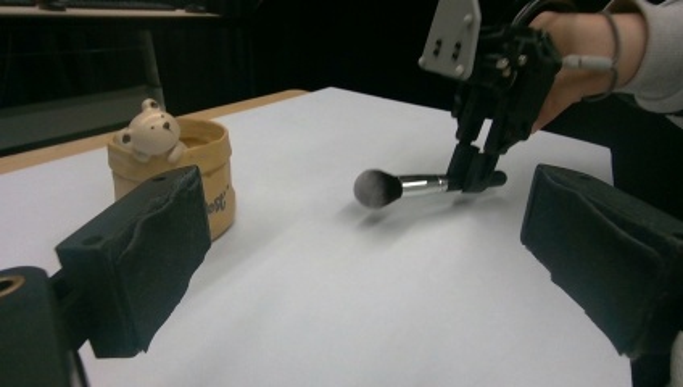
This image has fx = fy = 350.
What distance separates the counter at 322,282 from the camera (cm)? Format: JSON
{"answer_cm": 23.2}
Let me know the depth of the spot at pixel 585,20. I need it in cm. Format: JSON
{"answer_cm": 26.9}
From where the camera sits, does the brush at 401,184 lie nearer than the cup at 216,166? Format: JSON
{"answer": false}
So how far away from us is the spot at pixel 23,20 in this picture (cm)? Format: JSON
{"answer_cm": 91.9}
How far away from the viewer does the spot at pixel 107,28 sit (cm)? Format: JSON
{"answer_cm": 107.5}
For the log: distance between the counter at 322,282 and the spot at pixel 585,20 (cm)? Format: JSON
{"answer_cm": 28.3}
